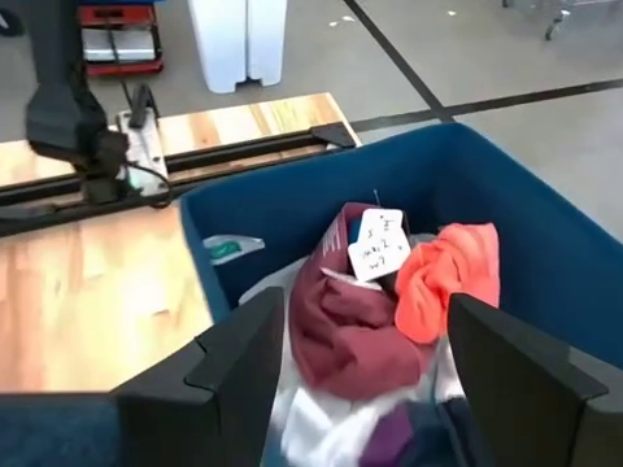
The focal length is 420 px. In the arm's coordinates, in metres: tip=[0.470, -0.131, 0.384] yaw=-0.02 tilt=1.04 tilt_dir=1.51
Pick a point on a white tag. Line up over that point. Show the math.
White tag: pixel (380, 243)
Spot straight below the gripper: below the image
Gap right in the image ≈ 0.044 m
Gap up in the image ≈ 0.156 m
Image right, in the arm's axes = (cos(yaw), sin(yaw)) = (cos(-0.02), sin(-0.02)) = (1.000, -0.020)
Image up, in the arm's axes = (-sin(yaw), cos(yaw)) = (0.020, 1.000)
Move = gap right · image right + gap up · image up = 0.044 · (1.000, -0.020) + 0.156 · (0.020, 1.000) = (0.047, 0.155) m
New position = tip + move = (0.470, -0.131) + (0.047, 0.155) = (0.517, 0.024) m
Length of the move = √(0.047² + 0.155²) = 0.162 m
Lined up before moving (within 0.02 m)? 0.162 ≥ 0.02, so no
